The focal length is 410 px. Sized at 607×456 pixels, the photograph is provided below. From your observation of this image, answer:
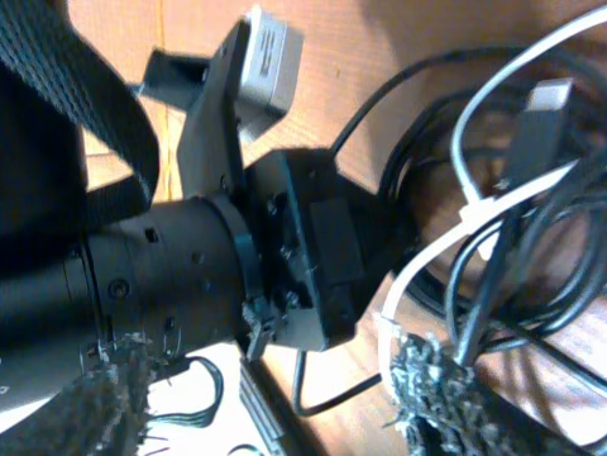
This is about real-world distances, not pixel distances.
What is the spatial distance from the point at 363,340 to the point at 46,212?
221 millimetres

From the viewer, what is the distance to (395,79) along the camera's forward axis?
207mm

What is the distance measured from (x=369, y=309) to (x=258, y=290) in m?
0.145

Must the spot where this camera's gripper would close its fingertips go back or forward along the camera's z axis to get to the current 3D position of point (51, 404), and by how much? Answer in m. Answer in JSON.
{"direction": "back", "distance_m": 0.030}

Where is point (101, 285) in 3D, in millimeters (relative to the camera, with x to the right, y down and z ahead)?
(-55, 16, 107)

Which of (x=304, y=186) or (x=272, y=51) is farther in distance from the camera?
(x=272, y=51)

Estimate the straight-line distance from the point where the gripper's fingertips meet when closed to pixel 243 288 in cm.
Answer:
4.1

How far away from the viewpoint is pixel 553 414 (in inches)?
6.71

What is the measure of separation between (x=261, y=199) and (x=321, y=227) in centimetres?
2.4

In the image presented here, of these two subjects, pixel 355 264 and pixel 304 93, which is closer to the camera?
pixel 355 264

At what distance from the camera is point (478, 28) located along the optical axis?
16.8 centimetres

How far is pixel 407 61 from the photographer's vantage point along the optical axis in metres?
0.201

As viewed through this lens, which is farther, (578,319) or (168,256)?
(578,319)

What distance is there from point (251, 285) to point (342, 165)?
148 mm

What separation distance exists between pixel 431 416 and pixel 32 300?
95mm

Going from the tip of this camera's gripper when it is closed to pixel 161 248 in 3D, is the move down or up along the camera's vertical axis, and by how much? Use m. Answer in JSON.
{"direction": "up", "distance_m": 0.028}

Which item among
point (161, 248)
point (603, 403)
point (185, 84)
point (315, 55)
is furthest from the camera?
point (315, 55)

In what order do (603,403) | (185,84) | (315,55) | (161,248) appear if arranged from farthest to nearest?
1. (315,55)
2. (185,84)
3. (603,403)
4. (161,248)

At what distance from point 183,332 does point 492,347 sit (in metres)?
0.136

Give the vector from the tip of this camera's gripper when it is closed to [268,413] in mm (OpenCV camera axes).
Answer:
(-25, 145, 301)

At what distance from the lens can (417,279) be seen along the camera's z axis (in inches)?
8.38

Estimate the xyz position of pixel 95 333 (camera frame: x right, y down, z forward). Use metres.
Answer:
(-0.056, 0.029, 0.106)

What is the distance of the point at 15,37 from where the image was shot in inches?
2.75

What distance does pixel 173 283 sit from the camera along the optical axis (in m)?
0.120

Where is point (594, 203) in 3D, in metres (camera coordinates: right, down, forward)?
(0.088, -0.008, 0.133)

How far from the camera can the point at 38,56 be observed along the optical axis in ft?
0.231

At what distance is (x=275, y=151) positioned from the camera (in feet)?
0.420
